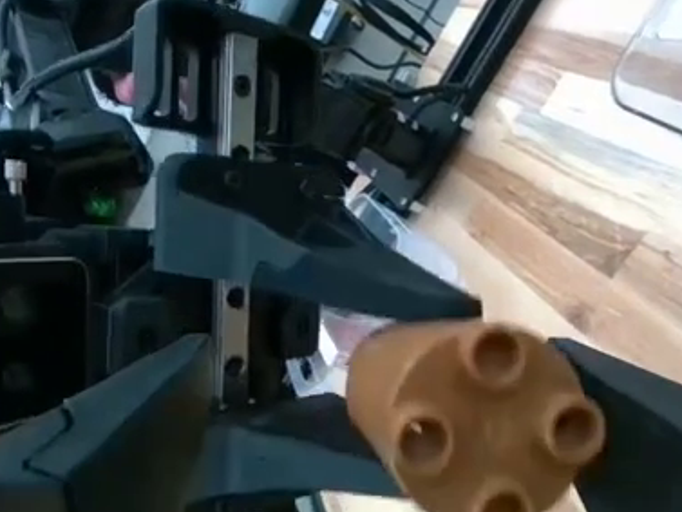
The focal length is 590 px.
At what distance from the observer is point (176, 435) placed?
0.09 meters

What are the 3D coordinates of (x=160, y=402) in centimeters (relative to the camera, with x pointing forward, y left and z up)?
(8.0, 2.5, -2.0)

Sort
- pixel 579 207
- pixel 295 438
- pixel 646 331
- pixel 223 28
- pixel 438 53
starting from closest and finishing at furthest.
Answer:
1. pixel 295 438
2. pixel 223 28
3. pixel 646 331
4. pixel 579 207
5. pixel 438 53

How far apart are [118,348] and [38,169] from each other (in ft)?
0.36

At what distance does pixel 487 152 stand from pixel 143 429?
0.58 m

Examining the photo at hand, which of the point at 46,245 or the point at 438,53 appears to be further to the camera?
the point at 438,53

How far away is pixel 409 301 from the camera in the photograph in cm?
11.3

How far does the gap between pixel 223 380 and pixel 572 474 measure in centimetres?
10.7

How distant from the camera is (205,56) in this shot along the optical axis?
0.17 m

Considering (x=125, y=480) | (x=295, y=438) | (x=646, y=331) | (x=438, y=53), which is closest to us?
(x=125, y=480)

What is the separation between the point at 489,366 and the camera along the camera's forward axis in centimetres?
8.4

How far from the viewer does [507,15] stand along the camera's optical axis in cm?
64.3

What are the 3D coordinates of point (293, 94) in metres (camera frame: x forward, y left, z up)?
(0.188, 0.015, 0.051)

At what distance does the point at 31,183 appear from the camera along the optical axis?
0.23 meters

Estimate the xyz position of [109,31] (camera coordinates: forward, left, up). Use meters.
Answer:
(0.432, 0.172, 0.167)

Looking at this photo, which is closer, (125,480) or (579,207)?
(125,480)

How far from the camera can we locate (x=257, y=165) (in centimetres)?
15.2

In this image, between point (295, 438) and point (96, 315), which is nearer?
point (295, 438)

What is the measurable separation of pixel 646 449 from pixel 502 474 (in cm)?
1.9

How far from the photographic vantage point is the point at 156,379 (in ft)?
0.27

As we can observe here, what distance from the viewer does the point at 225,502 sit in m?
0.15

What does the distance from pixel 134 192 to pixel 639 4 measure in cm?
46.5
